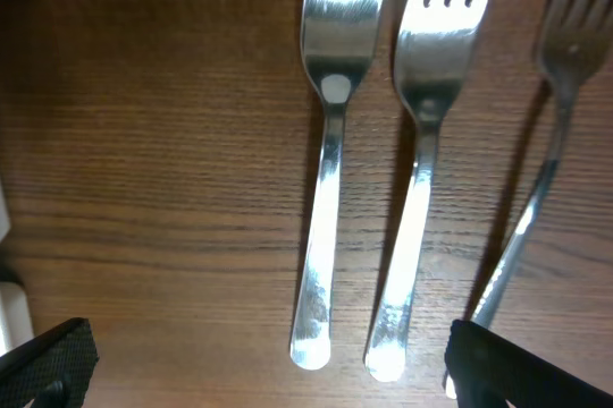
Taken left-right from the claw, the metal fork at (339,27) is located 2.4 cm right.
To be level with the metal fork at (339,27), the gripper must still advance 6.6 cm.
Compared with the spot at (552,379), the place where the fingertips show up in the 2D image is higher.
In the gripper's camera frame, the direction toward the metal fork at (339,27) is up.
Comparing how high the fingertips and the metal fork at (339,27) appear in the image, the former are lower.
